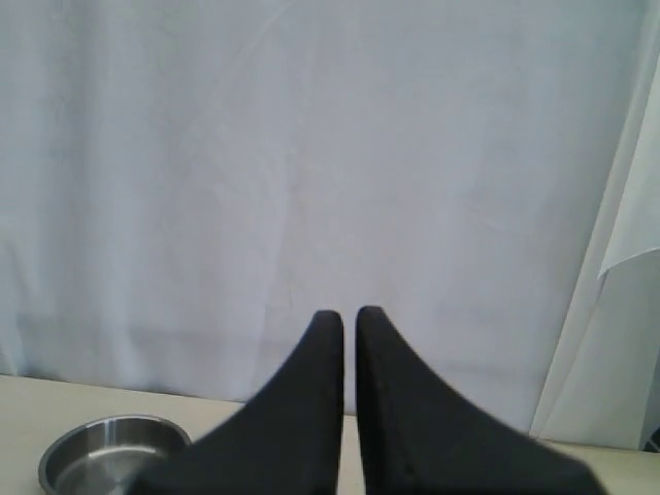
Estimate depth: the surface at (393,15). (Unit: cm) No need to be exact. Roughly 73 centimeters.
Of the surface at (405,383) and the surface at (524,423), which is a longer way from the camera? The surface at (524,423).
Which is nearer in depth, the surface at (644,120) or the surface at (103,264)? The surface at (644,120).
What's the distance from my viewpoint to the surface at (170,166) in cm? No need to be exact. Roughly 80 centimeters.
I want to know how far the surface at (644,120) is from the surface at (393,15). (Unit: cm) No need to be exact. Roughly 38 centimeters.
Less than 60 centimeters between the lens and the surface at (229,238)? Answer yes or no. No.
Tell me how far it is between the surface at (170,166) and the surface at (229,238). (Unit: cm) No need to be exact. Roughly 15 centimeters.
